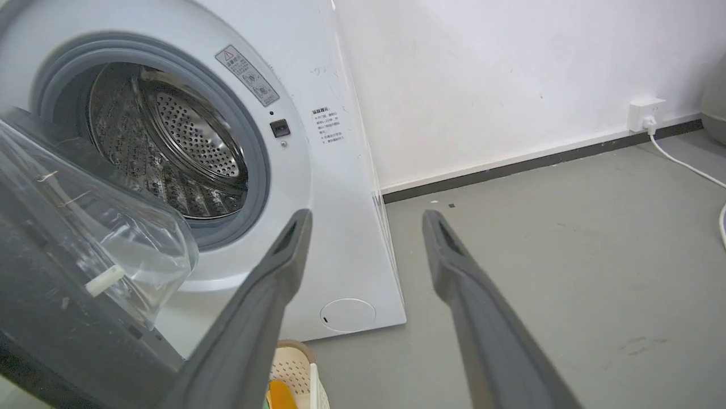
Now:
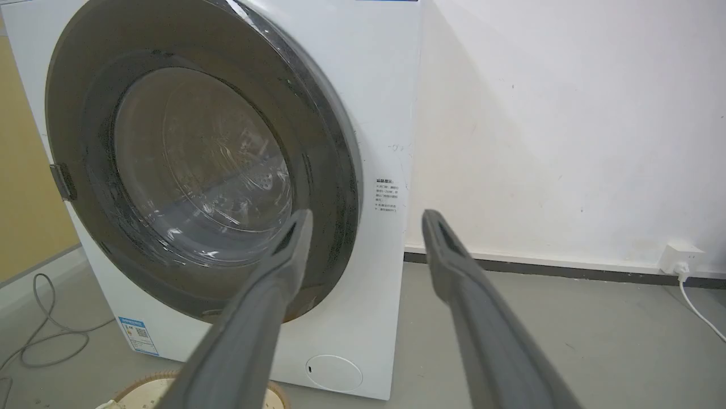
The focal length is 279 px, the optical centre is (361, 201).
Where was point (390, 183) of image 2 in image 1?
[327, 110]
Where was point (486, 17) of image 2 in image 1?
out of view
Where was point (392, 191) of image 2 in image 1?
[332, 119]
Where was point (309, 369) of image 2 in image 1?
[325, 319]
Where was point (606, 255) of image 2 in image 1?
[576, 133]
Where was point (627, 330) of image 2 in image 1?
[611, 194]
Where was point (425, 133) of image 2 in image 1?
[367, 68]
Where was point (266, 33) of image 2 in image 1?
out of view
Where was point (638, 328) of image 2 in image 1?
[621, 189]
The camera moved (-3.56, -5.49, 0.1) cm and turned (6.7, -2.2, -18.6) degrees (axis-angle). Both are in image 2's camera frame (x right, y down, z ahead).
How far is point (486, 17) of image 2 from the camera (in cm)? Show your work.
Same point in image 1: out of view, so can't triangulate
Depth ≈ 69.8 cm
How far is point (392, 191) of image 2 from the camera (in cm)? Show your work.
Same point in image 1: (332, 119)
Lens distortion: small
With the camera's turn undone = (332, 119) rotated by (-6.7, 2.2, 18.6) degrees = (365, 150)
Shift in y = 150 − 191 = -41 px
Pixels from centre = 150 − 201 = -51 px
Depth = (focal length × move down − pixels from centre × move ahead) / shift = (279 × (-5.49) − (-51) × 0.1) / (-41) = (-1531.71 − (-5.1)) / (-41) = -1526.61 / (-41) = 37.2 cm
